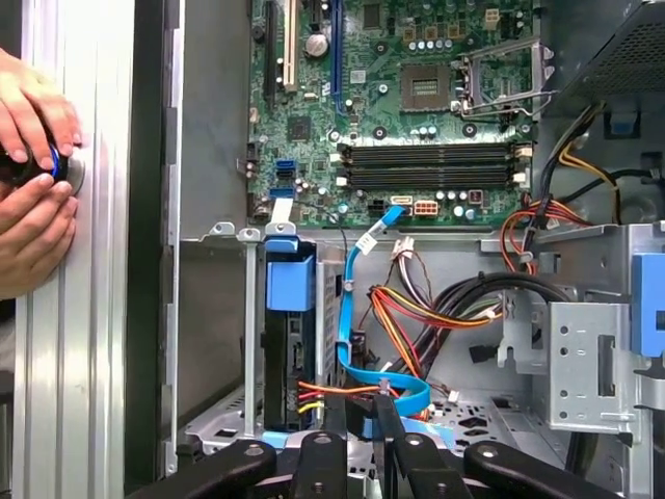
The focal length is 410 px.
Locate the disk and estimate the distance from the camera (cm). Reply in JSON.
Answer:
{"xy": [289, 344], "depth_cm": 23.0}

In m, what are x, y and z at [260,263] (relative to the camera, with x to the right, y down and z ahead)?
(-0.042, 0.005, 0.238)

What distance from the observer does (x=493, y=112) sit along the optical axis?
33.6cm

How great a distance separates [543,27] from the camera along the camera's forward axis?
335mm

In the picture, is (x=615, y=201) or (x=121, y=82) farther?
(x=121, y=82)

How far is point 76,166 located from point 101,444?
0.291m

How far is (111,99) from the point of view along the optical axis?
1.405 ft

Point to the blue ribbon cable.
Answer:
[345, 324]

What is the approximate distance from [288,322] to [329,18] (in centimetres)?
29.0

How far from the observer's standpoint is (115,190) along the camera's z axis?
1.400ft

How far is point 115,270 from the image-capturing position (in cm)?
42.5

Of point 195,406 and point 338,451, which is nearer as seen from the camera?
point 338,451

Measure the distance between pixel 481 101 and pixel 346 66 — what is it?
0.403 feet

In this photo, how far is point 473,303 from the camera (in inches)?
13.40

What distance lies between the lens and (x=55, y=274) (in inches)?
17.18

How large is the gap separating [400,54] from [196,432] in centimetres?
33.6

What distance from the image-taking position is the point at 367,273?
14.58 inches

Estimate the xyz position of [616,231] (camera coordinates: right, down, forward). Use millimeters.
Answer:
(142, -12, 203)

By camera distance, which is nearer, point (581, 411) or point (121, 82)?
point (581, 411)
